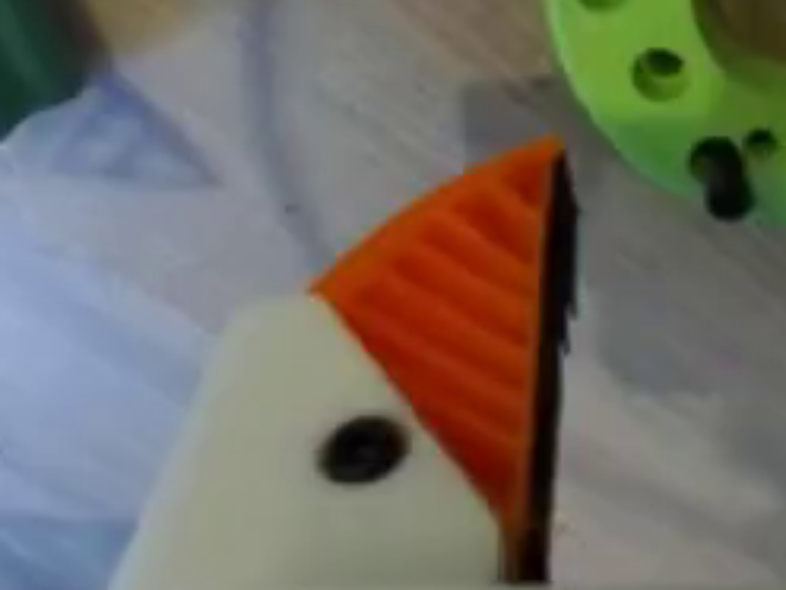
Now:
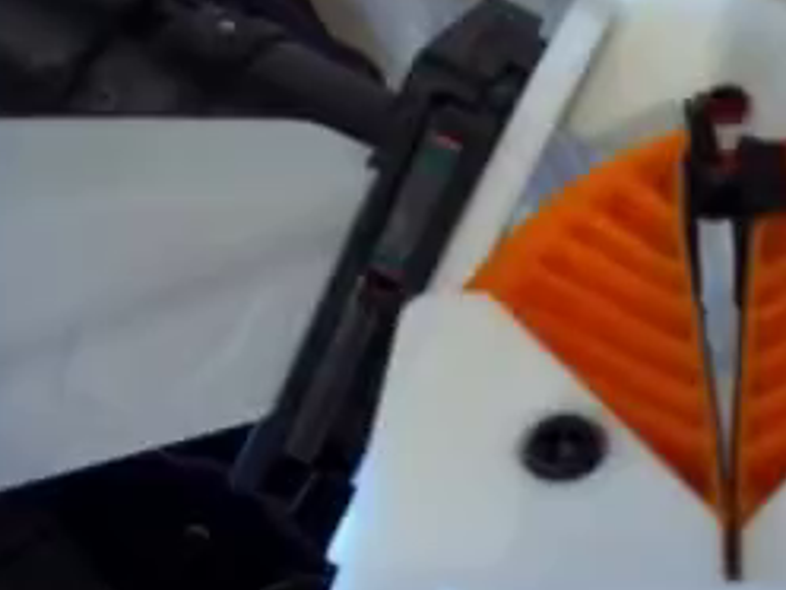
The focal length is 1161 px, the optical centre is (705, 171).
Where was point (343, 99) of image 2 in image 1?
out of view
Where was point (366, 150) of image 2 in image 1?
out of view
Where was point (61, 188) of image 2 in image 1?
out of view
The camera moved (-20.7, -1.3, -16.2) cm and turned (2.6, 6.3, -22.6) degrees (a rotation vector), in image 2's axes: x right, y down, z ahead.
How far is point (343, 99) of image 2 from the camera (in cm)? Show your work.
Match in image 1: out of view, so can't triangulate
Estimated depth ≈ 22.8 cm
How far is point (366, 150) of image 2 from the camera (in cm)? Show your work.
Match in image 1: out of view, so can't triangulate
Estimated depth ≈ 21.6 cm
